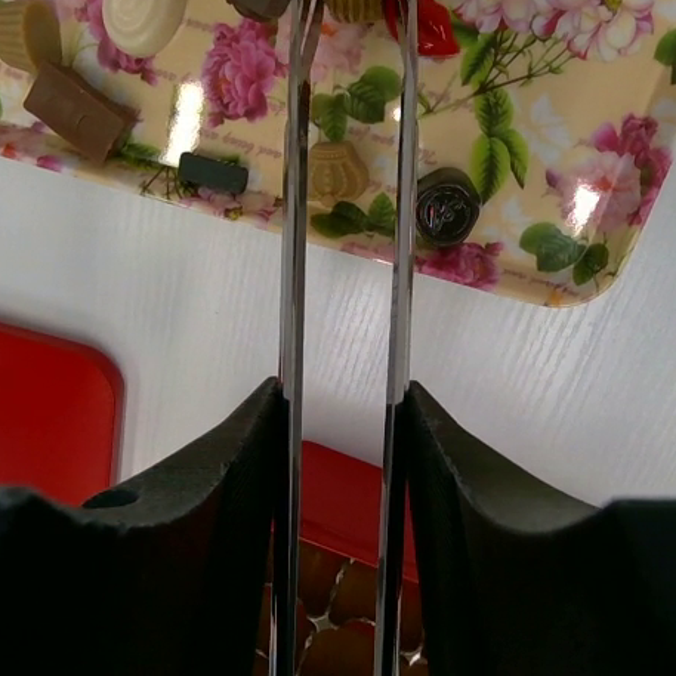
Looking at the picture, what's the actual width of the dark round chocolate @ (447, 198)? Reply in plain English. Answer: Around 2.3cm across.
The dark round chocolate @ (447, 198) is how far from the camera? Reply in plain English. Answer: Estimated at 21.1cm.
